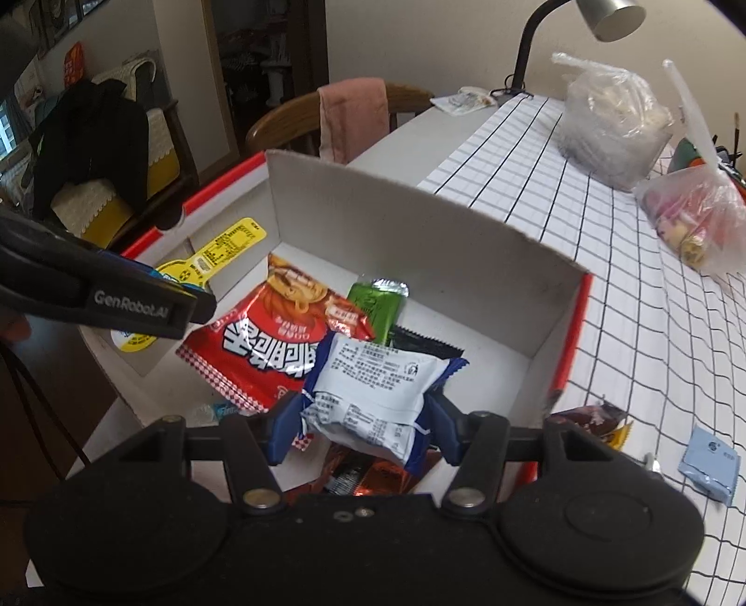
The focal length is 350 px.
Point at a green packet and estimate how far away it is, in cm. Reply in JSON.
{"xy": [379, 297], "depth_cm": 28.1}
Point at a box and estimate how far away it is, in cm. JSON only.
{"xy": [490, 291], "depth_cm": 24.7}
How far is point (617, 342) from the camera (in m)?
0.278
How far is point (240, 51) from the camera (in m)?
2.455
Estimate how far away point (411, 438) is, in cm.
12.8
